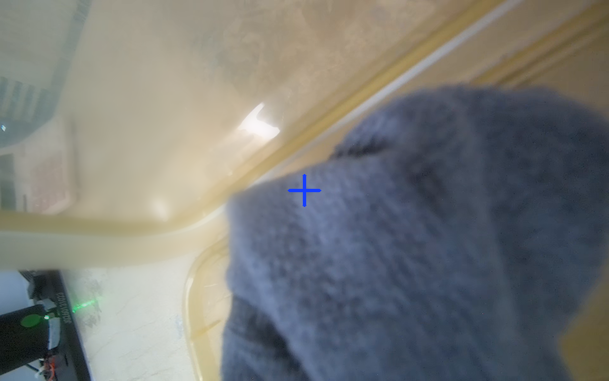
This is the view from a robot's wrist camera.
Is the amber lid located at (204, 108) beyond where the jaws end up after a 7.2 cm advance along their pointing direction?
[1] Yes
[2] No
[1] Yes

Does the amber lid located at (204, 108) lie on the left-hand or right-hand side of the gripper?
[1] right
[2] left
[2] left

